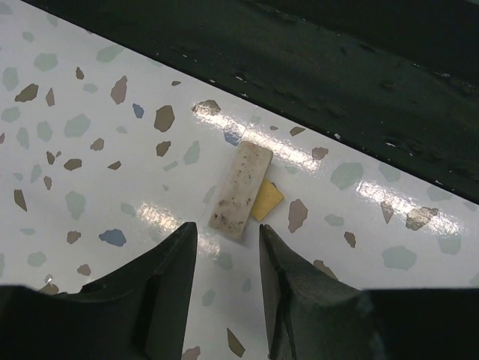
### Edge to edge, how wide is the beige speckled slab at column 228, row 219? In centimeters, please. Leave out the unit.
2.0

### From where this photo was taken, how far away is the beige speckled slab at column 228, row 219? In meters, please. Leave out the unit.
0.165

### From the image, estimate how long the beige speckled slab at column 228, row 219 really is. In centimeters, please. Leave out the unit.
5.3

